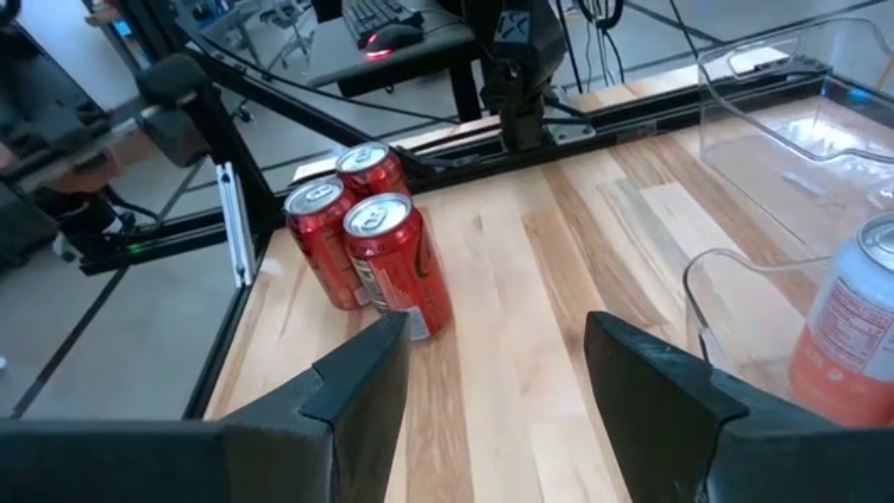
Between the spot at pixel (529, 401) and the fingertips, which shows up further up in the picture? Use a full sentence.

In the picture, the fingertips appear further up.

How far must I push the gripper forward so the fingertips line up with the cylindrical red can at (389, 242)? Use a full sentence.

The approach depth from the fingertips to the cylindrical red can at (389, 242) is about 22.2 cm.

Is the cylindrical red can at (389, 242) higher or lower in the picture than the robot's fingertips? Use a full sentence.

The cylindrical red can at (389, 242) is higher in the picture.

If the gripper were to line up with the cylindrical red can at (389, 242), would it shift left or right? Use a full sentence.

From the hand's current position, the cylindrical red can at (389, 242) is to the left.

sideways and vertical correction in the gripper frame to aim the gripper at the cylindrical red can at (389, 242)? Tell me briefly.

The gripper should go 5.9 cm left and 5.3 cm down.

